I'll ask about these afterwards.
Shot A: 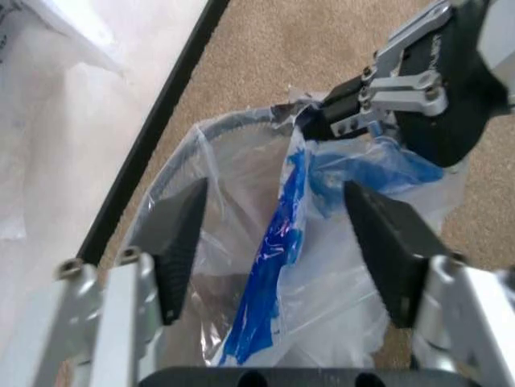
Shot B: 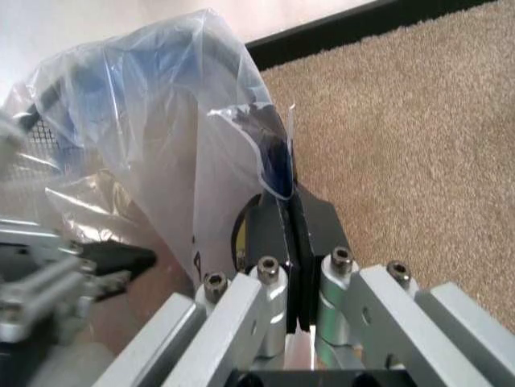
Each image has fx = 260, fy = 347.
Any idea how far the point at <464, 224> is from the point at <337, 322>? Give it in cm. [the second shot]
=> 33.0
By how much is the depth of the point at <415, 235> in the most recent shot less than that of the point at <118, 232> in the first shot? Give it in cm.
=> 18.4
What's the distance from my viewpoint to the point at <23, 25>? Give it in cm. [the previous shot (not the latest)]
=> 29.8
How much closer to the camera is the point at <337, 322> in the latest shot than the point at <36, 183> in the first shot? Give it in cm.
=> 28.2
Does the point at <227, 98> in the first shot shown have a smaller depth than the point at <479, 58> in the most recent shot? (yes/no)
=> No
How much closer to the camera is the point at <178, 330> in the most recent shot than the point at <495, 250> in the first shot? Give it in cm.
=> 33.7
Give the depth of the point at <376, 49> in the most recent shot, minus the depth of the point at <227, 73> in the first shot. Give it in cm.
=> -12.6
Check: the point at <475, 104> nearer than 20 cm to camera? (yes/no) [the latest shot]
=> No
